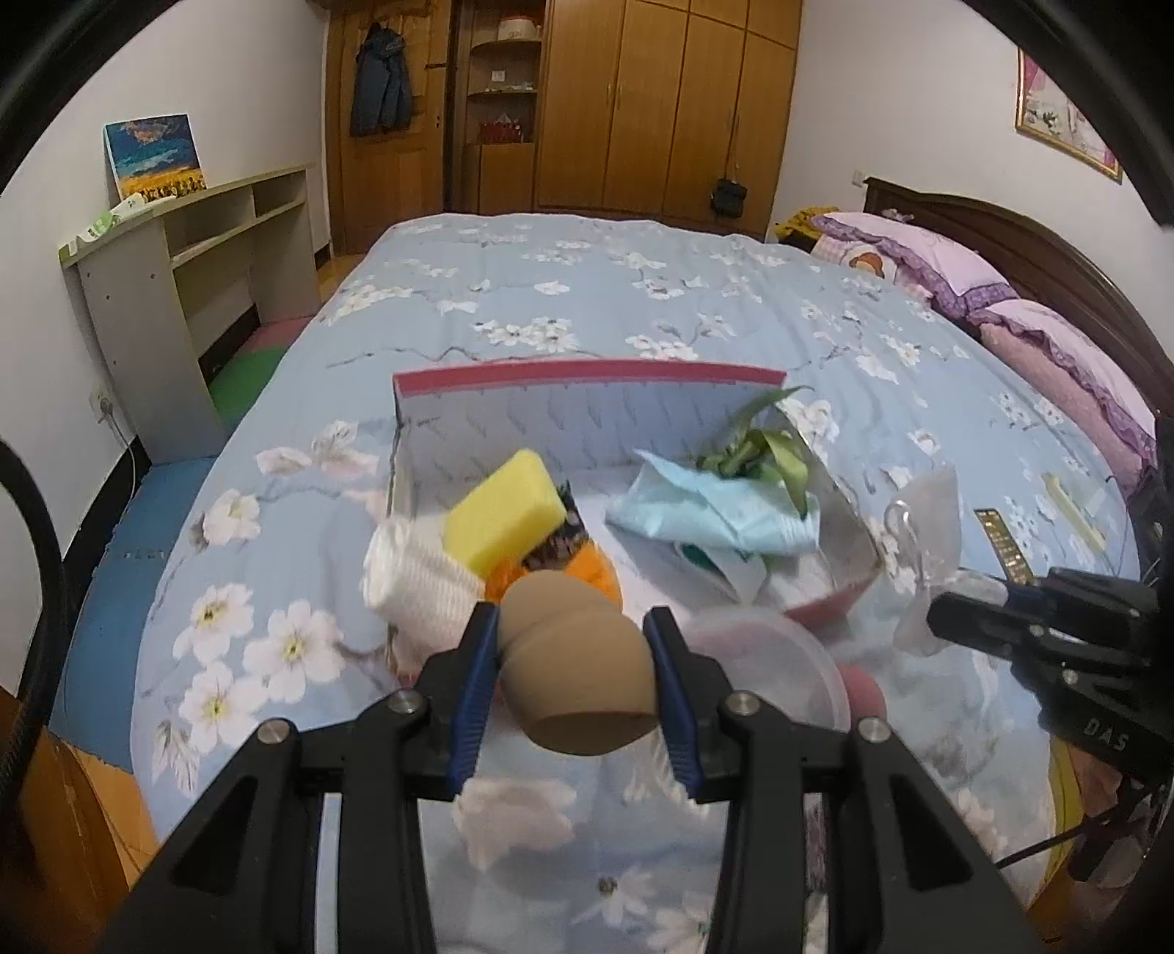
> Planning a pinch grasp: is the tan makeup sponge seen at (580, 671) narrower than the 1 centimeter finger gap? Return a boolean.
false
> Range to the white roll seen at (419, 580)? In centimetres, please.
Roughly 18.3 centimeters from the viewpoint.
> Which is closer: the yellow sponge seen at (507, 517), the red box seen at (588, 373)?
Closer: the yellow sponge
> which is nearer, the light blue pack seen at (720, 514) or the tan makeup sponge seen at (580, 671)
I'd say the tan makeup sponge.
